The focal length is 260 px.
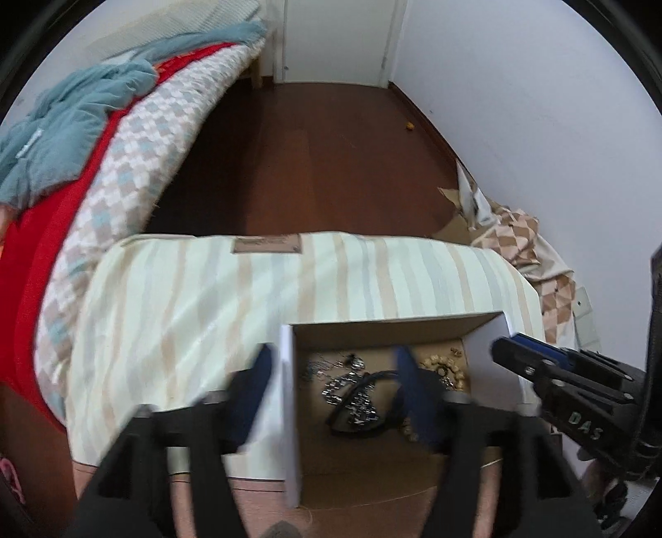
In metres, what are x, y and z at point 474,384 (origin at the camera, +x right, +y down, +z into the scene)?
(0.137, 0.101, 0.205)

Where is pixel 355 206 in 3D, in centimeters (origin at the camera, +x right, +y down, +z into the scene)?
(8.3, -27.6, 91.9)

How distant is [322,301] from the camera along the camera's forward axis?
0.767 feet

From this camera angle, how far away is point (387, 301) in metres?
0.246

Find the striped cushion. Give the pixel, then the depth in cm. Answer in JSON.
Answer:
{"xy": [186, 298], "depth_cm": 21.9}

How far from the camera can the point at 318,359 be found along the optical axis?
0.212m

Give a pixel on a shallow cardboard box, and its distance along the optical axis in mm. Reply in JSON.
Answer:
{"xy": [389, 327], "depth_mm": 174}

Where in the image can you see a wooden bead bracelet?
(445,366)

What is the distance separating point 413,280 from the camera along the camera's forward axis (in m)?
0.259

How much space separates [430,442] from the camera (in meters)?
0.067

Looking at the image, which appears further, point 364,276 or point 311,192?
point 311,192

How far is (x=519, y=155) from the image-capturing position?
675 mm

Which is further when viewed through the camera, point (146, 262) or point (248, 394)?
point (146, 262)

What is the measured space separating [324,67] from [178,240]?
6.607ft

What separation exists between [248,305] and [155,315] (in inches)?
4.03

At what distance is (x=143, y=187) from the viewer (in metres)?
0.310

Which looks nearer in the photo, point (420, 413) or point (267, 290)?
point (420, 413)

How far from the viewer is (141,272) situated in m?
0.228

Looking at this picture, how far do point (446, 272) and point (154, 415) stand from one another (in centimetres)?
28.3

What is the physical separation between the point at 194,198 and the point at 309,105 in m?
0.985
